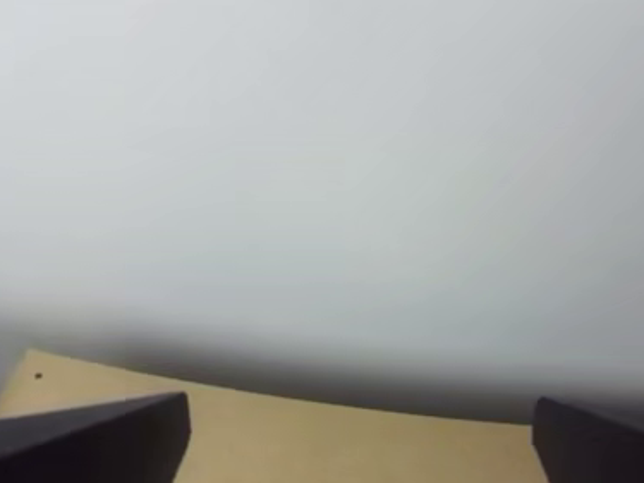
| nearer to lens (point column 517, row 26 / point column 136, row 88) | Point column 517, row 26. |
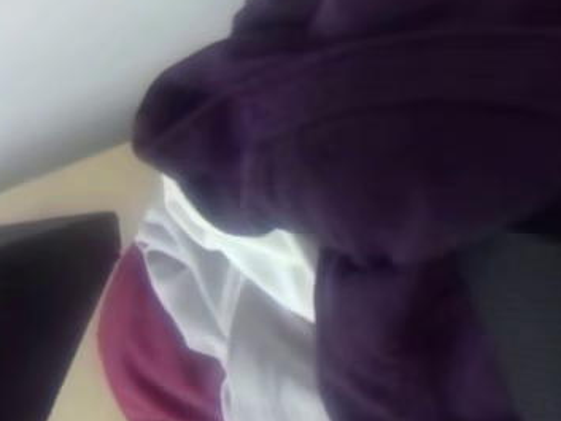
| nearer to lens (point column 407, row 402 / point column 205, row 339) | Point column 407, row 402. |
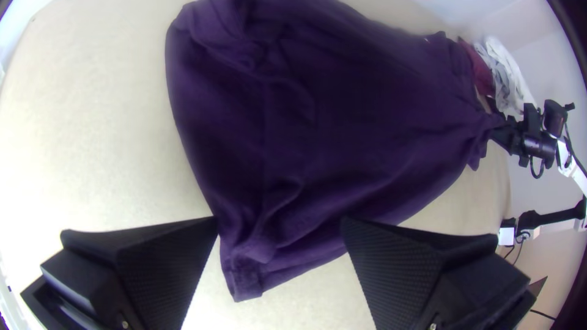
| nearer to lens (point column 307, row 29 / the cloth located at column 244, row 275) | The cloth located at column 244, row 275. |
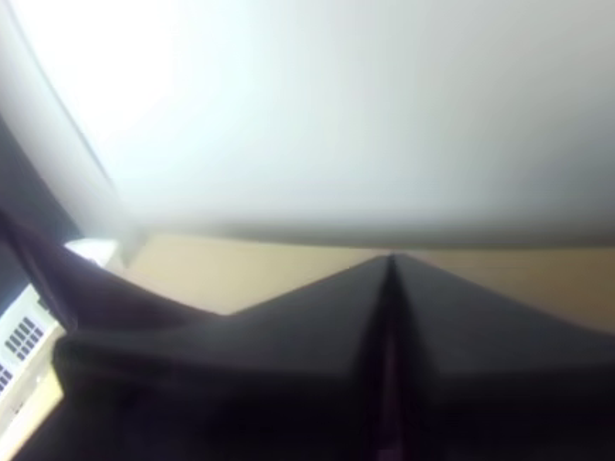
| nearer to lens (point column 515, row 236 / point column 209, row 239) | Point column 515, row 236. |
